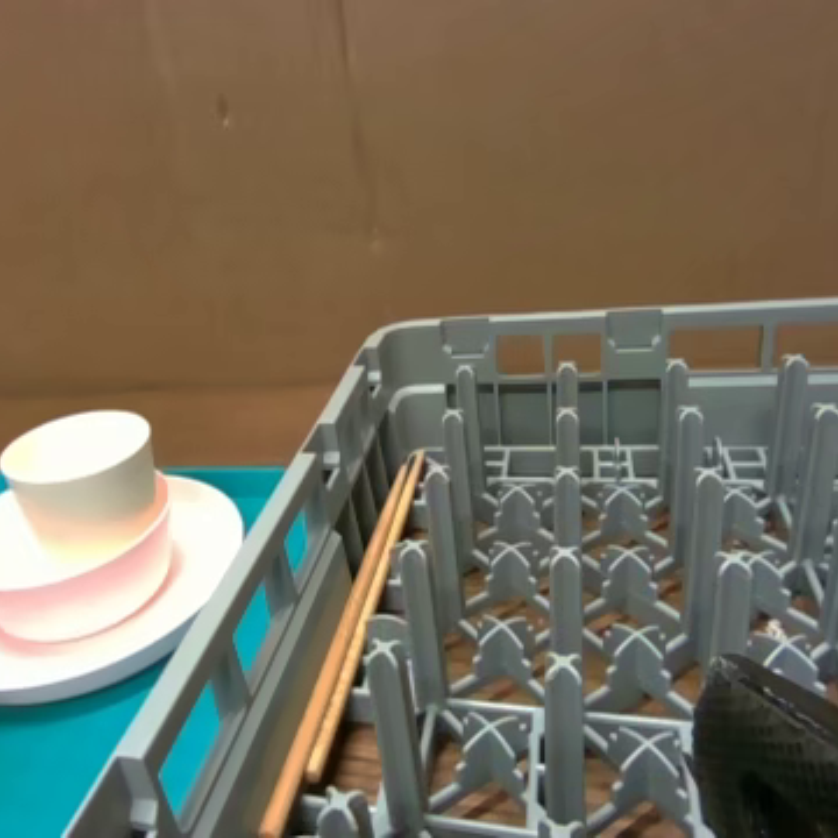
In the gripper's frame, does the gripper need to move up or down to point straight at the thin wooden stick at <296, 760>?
down
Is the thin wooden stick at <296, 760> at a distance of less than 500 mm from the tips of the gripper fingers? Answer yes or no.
yes
